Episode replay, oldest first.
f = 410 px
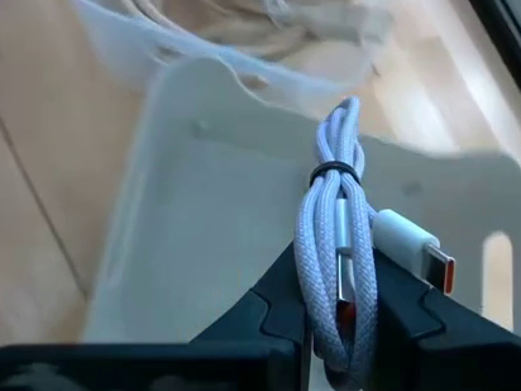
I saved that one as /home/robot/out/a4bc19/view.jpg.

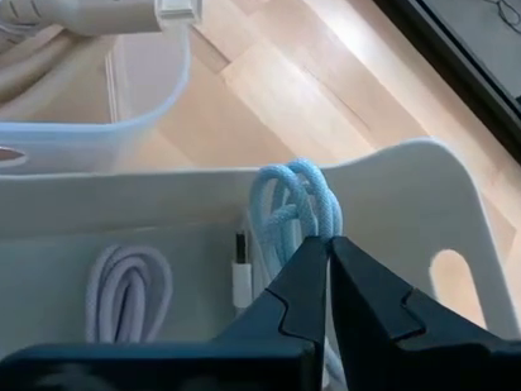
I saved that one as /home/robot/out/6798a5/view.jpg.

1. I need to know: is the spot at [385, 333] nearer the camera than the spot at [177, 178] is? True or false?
true
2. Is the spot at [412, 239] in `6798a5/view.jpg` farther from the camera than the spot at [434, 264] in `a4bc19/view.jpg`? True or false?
true
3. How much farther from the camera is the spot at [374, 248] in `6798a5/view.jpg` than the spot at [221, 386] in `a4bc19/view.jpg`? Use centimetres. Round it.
14 cm
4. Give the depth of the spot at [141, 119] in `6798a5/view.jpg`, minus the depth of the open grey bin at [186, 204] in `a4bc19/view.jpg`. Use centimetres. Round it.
-12 cm
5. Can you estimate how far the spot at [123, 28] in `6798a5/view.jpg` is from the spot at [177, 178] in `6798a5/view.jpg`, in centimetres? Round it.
5 cm
